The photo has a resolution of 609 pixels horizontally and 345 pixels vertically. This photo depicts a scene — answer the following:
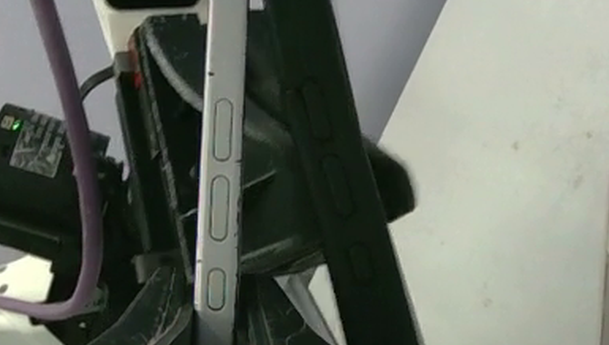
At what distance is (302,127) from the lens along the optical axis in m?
0.134

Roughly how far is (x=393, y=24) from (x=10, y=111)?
537mm

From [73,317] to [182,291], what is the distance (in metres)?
0.250

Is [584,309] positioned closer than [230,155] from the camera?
No

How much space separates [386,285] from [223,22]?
59 mm

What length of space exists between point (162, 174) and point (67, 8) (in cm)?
49.4

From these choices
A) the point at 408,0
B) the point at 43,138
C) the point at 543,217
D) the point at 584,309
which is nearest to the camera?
the point at 43,138

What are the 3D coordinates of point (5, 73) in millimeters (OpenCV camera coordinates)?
(-305, -101, 675)

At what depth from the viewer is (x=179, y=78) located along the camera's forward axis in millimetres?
227

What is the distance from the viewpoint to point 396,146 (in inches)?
27.94

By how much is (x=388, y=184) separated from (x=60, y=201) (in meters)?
0.176

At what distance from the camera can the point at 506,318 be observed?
0.474 metres

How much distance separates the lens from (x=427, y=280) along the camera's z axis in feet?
1.881

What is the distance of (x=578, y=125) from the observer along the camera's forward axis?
1.574ft

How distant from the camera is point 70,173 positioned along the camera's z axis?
29.9 cm

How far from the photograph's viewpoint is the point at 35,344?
0.369 meters

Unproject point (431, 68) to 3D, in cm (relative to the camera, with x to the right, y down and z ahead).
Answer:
(12.3, -10.2, 70.4)

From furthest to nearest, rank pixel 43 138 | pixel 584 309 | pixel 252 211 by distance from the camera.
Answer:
pixel 584 309 > pixel 43 138 > pixel 252 211

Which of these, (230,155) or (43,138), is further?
(43,138)

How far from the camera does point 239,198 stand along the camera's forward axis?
0.122 m

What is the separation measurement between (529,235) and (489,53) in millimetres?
196

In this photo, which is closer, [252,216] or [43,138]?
[252,216]

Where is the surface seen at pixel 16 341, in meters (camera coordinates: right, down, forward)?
(-0.164, 0.096, 0.373)
